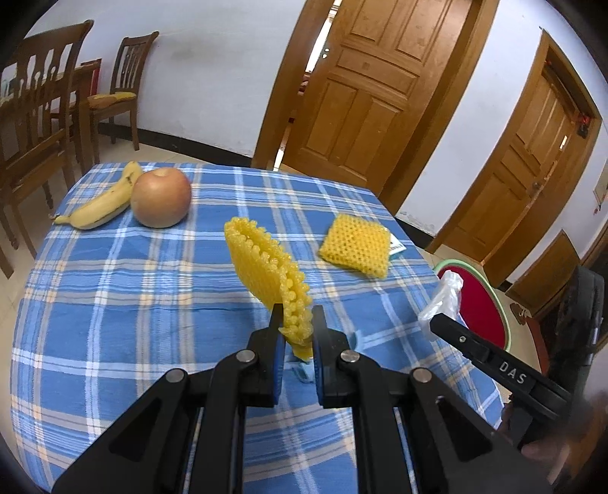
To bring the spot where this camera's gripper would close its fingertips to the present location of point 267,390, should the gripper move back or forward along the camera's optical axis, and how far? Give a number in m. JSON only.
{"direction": "back", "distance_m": 0.068}

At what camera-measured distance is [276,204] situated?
331 mm

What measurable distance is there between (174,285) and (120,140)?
6.646 ft

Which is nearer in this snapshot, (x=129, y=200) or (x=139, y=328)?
(x=139, y=328)

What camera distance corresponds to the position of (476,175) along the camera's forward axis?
3.607ft

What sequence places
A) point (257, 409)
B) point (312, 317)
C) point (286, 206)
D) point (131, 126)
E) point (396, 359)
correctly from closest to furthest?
point (312, 317) < point (257, 409) < point (396, 359) < point (286, 206) < point (131, 126)

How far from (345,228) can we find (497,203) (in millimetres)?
1919

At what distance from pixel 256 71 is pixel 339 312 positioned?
1352 mm

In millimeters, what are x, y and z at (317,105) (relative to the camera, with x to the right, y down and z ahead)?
(111, -1004, 1382)

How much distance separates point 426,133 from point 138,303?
4.685 ft

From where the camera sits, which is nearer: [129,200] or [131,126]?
[129,200]

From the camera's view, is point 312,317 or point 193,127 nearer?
point 312,317

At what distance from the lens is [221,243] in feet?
0.807

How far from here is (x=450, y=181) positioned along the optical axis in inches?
46.26

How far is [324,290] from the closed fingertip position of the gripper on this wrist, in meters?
0.118

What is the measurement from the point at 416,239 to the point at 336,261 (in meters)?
1.447

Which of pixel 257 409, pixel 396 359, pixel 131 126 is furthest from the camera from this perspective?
pixel 131 126

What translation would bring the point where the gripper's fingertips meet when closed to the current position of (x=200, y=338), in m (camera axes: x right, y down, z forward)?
(-0.081, 0.034, 0.035)

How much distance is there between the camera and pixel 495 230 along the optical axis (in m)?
1.543

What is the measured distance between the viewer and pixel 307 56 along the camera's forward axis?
100.3 cm

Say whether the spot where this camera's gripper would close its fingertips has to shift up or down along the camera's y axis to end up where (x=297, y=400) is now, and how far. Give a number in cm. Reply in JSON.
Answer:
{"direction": "down", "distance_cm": 8.1}

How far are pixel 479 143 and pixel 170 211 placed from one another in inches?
60.12

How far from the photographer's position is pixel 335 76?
1214mm

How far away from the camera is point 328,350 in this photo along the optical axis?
0.080m

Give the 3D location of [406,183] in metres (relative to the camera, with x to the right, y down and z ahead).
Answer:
(0.634, -0.408, 1.265)

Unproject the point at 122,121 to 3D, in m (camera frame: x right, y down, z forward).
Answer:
(-1.405, -1.028, 1.218)

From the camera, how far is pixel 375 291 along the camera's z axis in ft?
0.881
